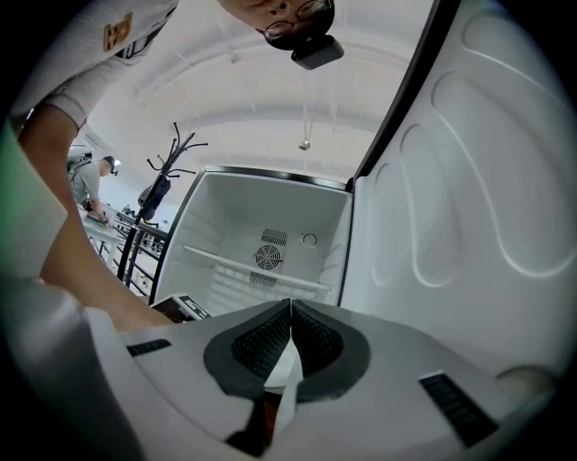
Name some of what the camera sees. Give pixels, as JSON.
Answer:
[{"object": "open door", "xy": [470, 180]}]

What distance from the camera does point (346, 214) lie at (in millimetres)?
264

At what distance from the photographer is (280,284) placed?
16.26 inches

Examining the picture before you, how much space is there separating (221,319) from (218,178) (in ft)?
1.31

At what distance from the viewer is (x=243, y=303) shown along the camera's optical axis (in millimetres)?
396

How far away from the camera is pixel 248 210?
1.558 ft

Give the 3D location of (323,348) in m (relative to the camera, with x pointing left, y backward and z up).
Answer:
(-0.020, -0.064, -0.069)

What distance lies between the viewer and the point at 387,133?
0.461ft

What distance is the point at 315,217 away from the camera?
0.40 m

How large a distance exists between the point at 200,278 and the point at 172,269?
0.11 m

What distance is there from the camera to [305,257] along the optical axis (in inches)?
17.31

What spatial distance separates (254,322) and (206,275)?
1.497 feet

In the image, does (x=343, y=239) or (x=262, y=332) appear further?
(x=343, y=239)

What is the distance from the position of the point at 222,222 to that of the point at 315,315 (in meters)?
0.48

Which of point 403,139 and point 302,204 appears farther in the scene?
point 302,204

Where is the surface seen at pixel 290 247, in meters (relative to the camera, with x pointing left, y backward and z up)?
(-0.007, -0.455, -0.053)

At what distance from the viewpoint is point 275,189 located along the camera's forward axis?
1.169ft

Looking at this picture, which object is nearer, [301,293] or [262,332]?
[262,332]
